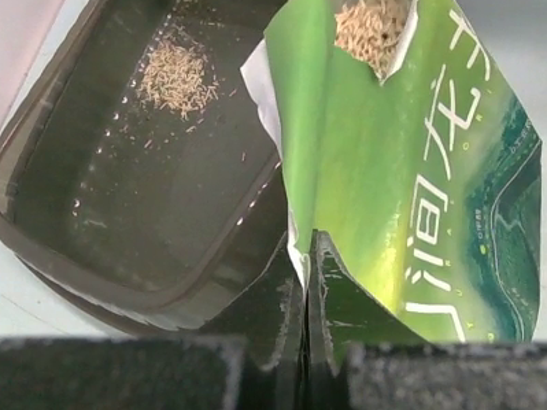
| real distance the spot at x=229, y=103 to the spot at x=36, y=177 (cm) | 17.5 |
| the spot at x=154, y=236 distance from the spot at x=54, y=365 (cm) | 45.0 |
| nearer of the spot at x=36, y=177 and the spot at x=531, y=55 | spot at x=531, y=55 |
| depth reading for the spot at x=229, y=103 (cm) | 47.9 |
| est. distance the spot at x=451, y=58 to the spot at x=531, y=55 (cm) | 24.3 |
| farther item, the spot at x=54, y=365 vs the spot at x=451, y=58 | spot at x=451, y=58 |
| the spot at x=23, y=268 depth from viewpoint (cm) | 52.4 |
